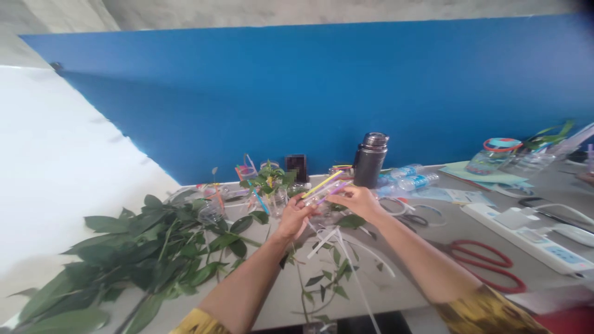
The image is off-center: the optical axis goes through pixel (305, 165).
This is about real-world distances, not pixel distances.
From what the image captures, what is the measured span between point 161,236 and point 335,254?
435 mm

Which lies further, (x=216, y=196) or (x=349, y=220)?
(x=216, y=196)

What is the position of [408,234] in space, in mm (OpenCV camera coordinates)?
(189, 167, 268)

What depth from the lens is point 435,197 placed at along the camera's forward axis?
49.1 centimetres

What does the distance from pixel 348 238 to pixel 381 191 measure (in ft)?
0.79

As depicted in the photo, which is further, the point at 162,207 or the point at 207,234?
the point at 162,207

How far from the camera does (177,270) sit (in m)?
0.32

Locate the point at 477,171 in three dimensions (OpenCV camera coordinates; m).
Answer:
(0.722, 0.031, 0.615)

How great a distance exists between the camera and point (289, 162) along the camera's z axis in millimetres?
558

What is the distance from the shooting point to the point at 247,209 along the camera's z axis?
0.49 m

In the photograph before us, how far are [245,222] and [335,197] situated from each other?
286 mm

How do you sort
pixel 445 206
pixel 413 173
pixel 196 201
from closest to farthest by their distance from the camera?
pixel 196 201
pixel 445 206
pixel 413 173

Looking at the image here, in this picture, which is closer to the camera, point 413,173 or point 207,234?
point 207,234

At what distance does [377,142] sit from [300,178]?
324 mm

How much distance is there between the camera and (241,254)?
0.33 m

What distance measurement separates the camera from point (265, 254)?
0.29m

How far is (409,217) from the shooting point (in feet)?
1.36

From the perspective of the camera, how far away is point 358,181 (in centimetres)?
56.4

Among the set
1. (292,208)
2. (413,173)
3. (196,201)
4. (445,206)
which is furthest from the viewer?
(413,173)

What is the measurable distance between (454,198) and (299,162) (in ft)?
1.80

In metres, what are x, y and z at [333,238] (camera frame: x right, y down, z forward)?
(0.071, 0.244, 0.369)

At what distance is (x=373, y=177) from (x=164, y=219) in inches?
26.14

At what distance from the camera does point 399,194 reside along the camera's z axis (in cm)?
52.0
